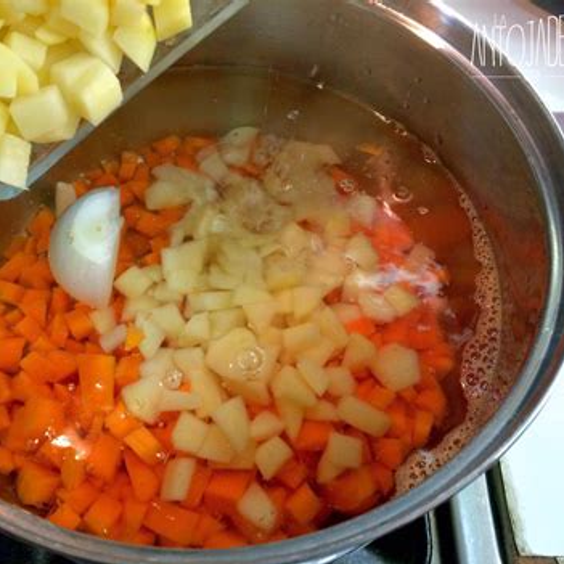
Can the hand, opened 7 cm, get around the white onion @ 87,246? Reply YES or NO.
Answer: YES
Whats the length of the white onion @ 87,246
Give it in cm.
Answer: 5.0 cm
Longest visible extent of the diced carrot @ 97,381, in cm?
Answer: 2.3 cm
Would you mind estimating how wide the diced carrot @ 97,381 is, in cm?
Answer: 1.5 cm
